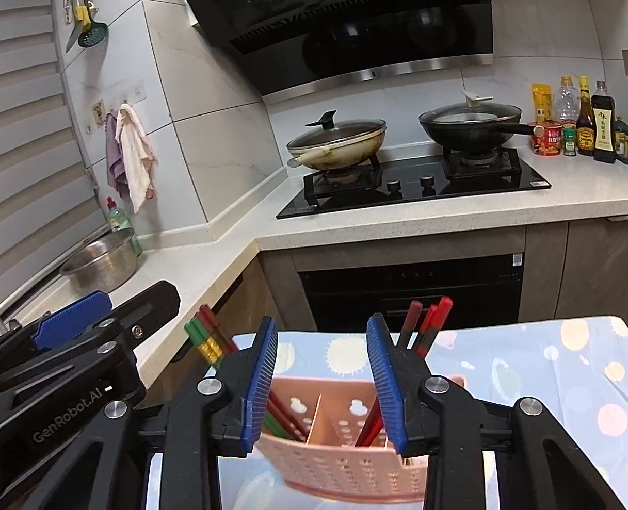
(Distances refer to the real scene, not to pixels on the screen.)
* **est. distance the point at x=489, y=369 to the point at x=242, y=321:** 22.4 inches
* **the point at x=489, y=369 depth estimate:** 14.0 inches
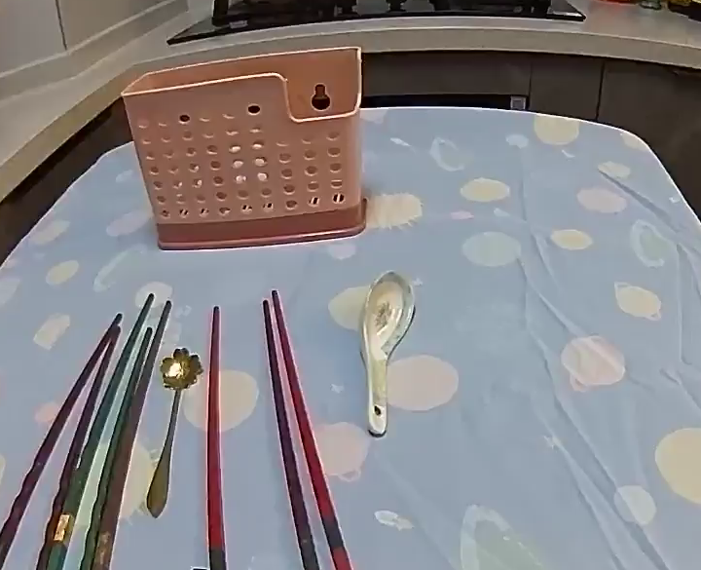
* **est. distance the point at x=645, y=311 to the point at x=173, y=276:** 14.2 inches
* **the point at x=12, y=388 depth estimate:** 15.6 inches
